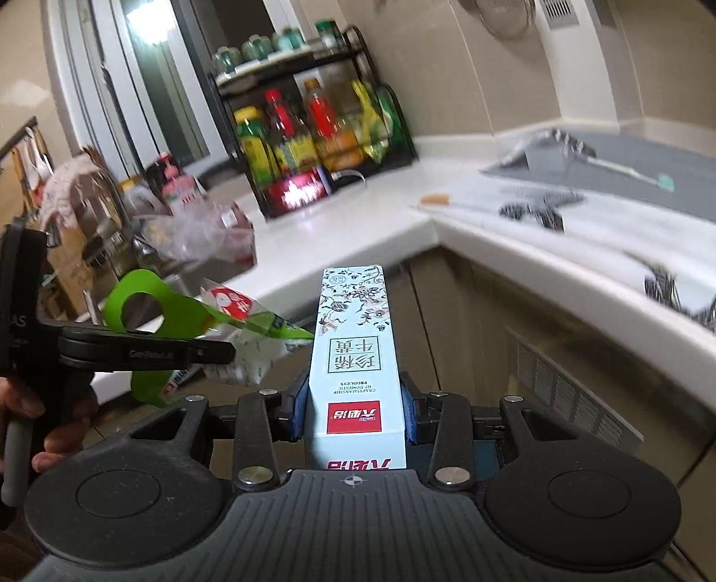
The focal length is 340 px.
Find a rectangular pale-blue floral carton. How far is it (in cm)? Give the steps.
Position in the image: (354, 340)
Endpoints: (310, 370), (397, 366)
Apparent size = sqrt((397 - 310)^2 + (370 - 366)^2) = 87 px
True size: about 3.5 cm
Depth = focal length * true size / apparent size = 340 * 3.5 / 87 = 13.7 cm
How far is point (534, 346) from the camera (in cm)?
34.8
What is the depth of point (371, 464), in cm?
10.8
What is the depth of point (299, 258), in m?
0.46
